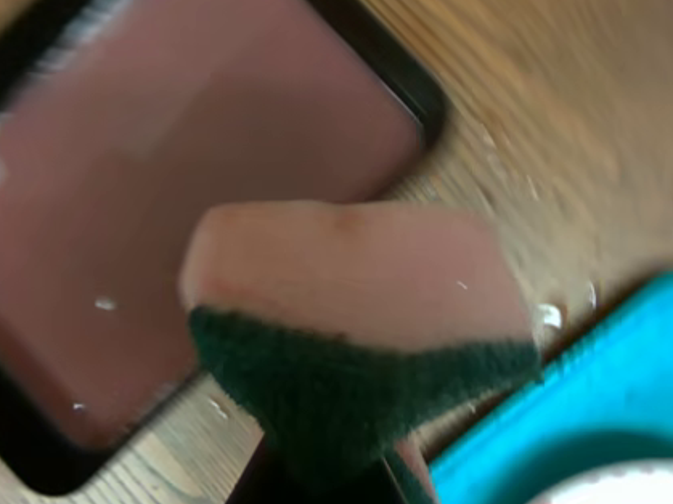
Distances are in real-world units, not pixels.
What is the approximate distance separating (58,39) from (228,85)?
95mm

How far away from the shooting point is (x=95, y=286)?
27.3 cm

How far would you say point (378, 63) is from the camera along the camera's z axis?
26.8 cm

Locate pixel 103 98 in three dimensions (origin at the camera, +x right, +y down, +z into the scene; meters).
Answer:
(-0.123, -0.081, 0.271)

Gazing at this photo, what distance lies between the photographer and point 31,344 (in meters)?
0.273

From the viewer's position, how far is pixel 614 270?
0.274 metres

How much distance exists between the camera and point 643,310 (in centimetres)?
26.9

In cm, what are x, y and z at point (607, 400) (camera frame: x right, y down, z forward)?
(13.9, 7.6, 27.1)

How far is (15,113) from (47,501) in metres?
0.213

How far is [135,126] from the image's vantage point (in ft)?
0.889

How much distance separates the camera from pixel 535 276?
10.80 inches

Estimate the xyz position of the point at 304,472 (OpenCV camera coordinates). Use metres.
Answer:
(-0.004, 0.030, 0.070)

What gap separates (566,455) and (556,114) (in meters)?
0.176

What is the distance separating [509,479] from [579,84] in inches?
8.16

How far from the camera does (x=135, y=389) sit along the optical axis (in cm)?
27.3

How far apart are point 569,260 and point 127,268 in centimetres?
23.1

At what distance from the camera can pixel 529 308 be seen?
275mm

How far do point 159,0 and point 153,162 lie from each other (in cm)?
8.4
